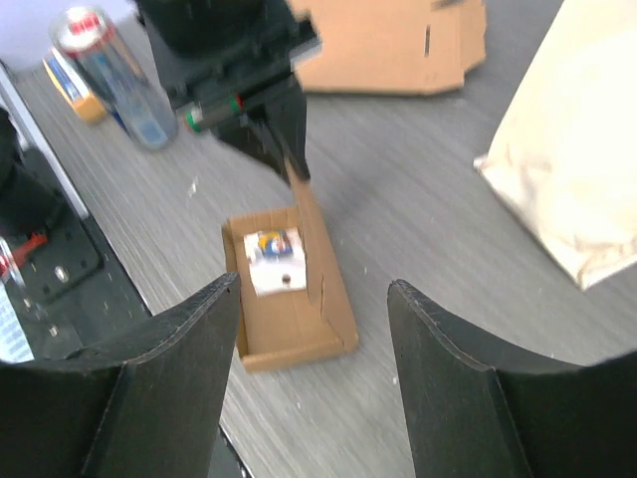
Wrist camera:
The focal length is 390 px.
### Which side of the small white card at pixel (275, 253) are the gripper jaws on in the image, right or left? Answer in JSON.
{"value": "right"}

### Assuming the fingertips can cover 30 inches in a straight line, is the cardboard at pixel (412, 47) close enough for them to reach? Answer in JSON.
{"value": true}

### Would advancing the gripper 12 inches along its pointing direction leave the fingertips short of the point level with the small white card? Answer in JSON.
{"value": false}

